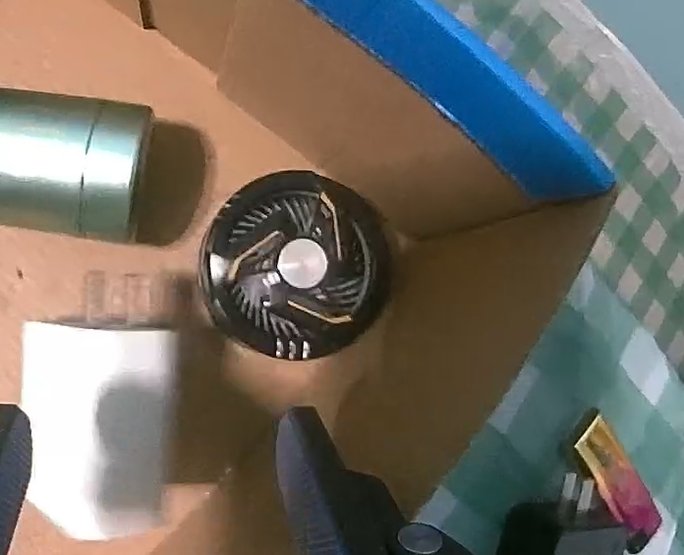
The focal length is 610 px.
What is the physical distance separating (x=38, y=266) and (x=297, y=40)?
114 millimetres

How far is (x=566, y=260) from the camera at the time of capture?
0.387 ft

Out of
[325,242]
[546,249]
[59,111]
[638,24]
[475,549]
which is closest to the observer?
[546,249]

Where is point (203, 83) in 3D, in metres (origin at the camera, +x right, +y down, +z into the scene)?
(-0.046, -0.069, 0.203)

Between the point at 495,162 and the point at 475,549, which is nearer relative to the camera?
the point at 495,162

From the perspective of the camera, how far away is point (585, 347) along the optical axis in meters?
0.242

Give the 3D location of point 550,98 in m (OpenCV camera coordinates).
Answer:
(0.241, -0.189, 0.626)

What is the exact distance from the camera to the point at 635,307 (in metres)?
0.668

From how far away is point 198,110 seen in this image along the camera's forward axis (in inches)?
7.94

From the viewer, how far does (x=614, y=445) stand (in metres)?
0.236

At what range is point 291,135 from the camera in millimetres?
201

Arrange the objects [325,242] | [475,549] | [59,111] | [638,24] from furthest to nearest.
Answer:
[638,24] → [475,549] → [325,242] → [59,111]

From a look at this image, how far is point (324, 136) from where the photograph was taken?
0.184 metres

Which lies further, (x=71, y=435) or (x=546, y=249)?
(x=71, y=435)

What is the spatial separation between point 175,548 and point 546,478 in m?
0.152

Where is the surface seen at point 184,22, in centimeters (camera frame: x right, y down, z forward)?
(-4.6, -8.1, 17.5)

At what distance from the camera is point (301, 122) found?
0.187 meters

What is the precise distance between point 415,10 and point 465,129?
3.1 centimetres

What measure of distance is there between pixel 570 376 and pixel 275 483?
14.0 cm

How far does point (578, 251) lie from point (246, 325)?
0.101 m

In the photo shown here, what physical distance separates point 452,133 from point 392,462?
0.073 metres

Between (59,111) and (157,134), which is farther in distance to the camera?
(157,134)

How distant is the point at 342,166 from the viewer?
0.197m
